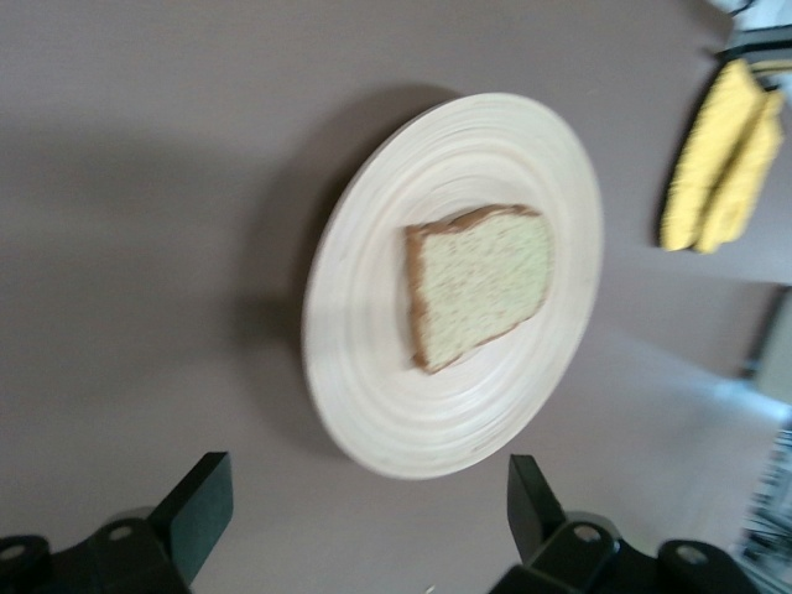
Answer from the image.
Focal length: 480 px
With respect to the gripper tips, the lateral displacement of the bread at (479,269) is 7 centimeters to the right.
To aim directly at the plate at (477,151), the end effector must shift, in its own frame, up.
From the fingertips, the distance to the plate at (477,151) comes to 26 centimeters.
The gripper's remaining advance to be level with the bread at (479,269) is 22 centimeters.
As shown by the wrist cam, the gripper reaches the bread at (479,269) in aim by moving up.
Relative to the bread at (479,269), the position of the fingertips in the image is lower.
